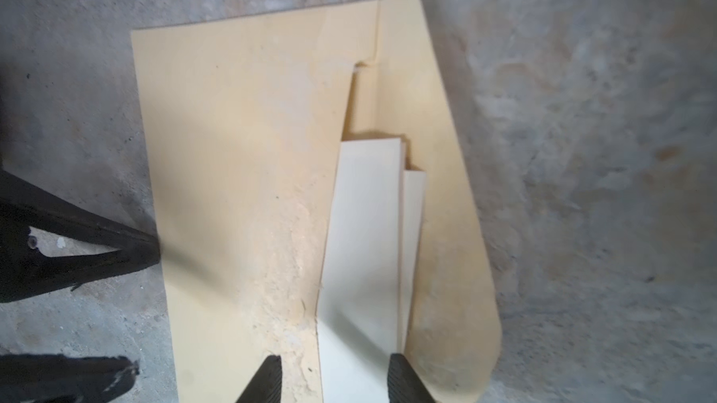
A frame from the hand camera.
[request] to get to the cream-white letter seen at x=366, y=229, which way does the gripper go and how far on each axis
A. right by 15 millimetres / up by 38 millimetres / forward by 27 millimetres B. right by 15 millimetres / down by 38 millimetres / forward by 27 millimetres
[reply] A
